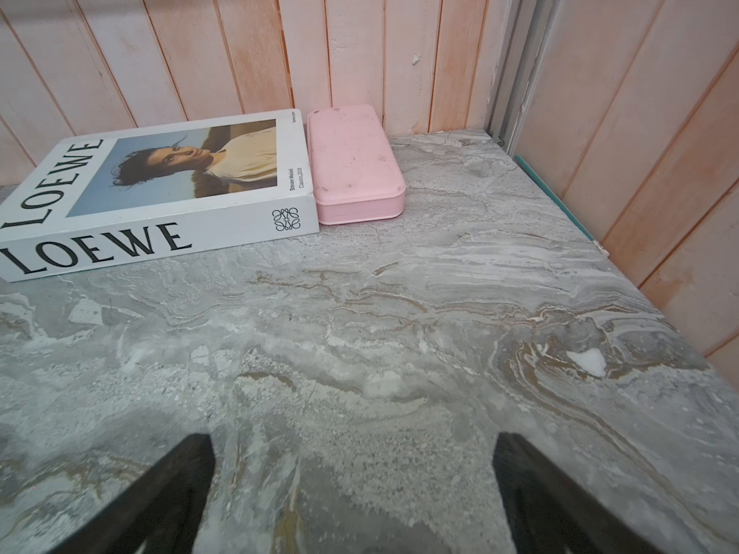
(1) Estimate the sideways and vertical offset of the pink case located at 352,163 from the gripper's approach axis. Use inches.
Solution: 0.3 inches left; 1.6 inches up
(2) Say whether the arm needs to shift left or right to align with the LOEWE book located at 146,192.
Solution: left
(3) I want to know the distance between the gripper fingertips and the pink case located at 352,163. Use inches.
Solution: 10.3 inches
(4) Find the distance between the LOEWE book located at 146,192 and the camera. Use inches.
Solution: 10.9 inches
